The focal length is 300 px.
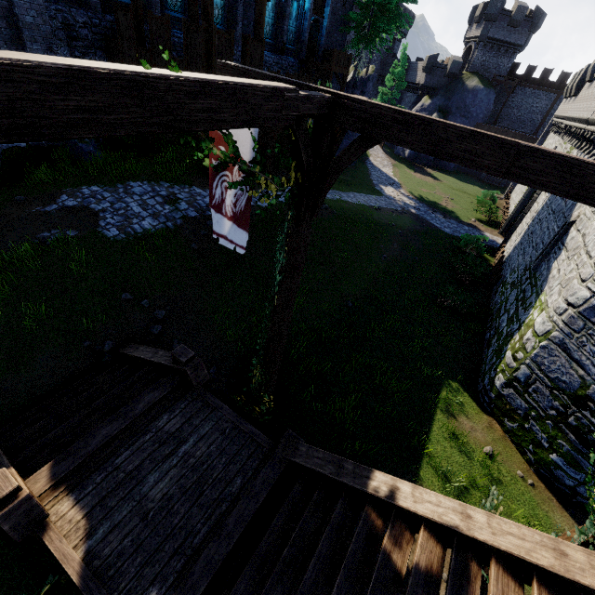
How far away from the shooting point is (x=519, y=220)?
63.8ft

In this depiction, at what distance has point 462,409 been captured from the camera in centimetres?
1011

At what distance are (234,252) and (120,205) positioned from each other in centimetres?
417

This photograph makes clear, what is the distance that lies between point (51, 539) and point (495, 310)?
54.4 ft

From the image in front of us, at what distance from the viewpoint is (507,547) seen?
11.2 ft

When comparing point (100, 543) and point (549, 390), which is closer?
point (100, 543)

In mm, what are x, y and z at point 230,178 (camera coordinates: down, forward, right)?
(-1483, 3693, -837)

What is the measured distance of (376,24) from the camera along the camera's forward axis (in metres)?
25.9

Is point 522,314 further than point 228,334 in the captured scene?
Yes

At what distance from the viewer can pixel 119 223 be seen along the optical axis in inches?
384

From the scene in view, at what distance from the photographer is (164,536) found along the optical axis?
14.1ft

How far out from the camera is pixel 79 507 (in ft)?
14.4

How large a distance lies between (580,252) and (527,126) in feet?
148

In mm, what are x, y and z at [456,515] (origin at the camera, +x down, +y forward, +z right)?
(2797, 3816, 2033)

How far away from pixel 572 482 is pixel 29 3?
23.3m

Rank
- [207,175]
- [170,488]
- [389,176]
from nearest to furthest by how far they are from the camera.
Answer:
1. [170,488]
2. [207,175]
3. [389,176]

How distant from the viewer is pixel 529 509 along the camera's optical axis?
798 cm

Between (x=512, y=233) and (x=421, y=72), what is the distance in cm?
3594

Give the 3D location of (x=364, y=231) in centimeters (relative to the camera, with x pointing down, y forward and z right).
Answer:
(-397, 1778, 403)

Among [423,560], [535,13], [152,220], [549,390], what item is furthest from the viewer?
[535,13]

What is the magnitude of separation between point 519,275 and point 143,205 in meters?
16.0

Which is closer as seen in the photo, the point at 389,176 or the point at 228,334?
the point at 228,334

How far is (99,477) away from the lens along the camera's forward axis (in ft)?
15.4
